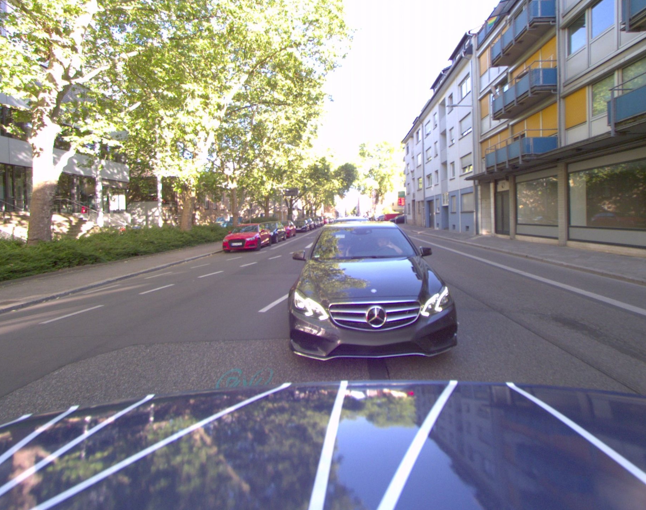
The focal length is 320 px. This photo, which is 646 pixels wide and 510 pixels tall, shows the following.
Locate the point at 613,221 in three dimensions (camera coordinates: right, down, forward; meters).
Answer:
(15.19, -1.73, 15.58)

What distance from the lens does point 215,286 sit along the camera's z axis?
871 cm

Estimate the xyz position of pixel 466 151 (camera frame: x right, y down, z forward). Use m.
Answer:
(10.46, -7.48, 21.88)

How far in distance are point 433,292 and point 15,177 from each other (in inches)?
1136

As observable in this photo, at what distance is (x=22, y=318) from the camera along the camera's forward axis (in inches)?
273

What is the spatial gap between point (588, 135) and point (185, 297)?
14.1 metres

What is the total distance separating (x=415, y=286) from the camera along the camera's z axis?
366 centimetres

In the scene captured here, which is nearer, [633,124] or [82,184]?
[633,124]

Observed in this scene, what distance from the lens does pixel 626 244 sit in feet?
31.3

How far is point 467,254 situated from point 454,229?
45.3 ft

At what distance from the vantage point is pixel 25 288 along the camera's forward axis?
29.9 feet

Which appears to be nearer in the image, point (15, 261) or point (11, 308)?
point (11, 308)

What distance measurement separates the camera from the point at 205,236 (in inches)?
788

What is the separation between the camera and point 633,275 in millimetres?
7546

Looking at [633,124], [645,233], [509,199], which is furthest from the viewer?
[509,199]

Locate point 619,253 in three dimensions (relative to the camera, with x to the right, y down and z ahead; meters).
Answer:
(9.64, -0.05, 9.80)

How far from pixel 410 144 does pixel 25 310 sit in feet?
139

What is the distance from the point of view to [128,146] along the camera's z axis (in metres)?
15.7

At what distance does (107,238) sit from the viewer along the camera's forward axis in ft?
46.6

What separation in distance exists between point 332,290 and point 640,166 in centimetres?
1181

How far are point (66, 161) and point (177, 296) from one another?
24.6 feet

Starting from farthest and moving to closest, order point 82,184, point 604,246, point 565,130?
point 82,184
point 565,130
point 604,246

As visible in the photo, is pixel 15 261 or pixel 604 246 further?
pixel 604 246
